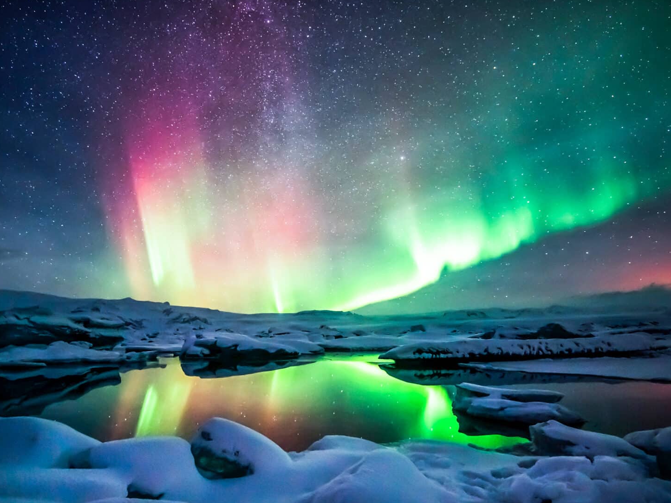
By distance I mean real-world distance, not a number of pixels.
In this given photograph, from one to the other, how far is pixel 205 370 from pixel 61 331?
16667 millimetres

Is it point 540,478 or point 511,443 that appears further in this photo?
point 511,443

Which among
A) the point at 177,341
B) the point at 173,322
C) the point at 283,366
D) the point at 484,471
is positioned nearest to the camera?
the point at 484,471

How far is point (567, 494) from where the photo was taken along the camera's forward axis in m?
3.69

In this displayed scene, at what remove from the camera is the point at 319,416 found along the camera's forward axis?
28.7 ft

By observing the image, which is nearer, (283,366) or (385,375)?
(385,375)

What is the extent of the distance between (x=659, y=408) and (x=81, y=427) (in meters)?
12.9

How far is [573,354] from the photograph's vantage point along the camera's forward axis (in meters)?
20.0

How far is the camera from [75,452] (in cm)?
419

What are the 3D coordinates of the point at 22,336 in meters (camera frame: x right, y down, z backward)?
(-20.88, 5.70, -25.69)

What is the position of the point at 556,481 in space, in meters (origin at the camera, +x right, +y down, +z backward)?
(2.41, 2.52, -3.97)

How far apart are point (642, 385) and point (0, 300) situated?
353 feet

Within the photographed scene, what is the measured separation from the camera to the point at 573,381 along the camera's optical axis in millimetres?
12909

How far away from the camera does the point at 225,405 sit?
1033 cm

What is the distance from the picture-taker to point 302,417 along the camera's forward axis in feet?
28.3

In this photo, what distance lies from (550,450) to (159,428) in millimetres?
7400

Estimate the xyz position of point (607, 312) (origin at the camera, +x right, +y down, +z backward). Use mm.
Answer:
(51627, 11777, -69102)

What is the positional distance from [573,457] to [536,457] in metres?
0.73

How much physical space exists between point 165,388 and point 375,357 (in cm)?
1527

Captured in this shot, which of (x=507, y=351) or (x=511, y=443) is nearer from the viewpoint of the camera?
(x=511, y=443)

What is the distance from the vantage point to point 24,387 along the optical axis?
1419 centimetres

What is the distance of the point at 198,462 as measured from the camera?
4172 mm

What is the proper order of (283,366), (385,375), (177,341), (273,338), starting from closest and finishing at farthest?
(385,375) → (283,366) → (273,338) → (177,341)
